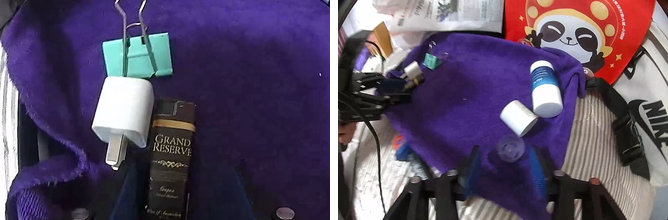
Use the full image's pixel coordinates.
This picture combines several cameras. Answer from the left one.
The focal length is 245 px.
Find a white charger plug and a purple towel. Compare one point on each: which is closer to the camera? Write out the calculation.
White charger plug: pixel (125, 117), depth ~ 11.2 cm
Purple towel: pixel (266, 75), depth ~ 15.9 cm
Comparison: 11.2 < 15.9
Closer: white charger plug
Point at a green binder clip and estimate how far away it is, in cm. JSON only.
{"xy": [138, 57], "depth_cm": 14.6}
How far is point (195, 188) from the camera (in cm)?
12.2
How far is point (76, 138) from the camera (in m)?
0.117
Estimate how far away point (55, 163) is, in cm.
10.2
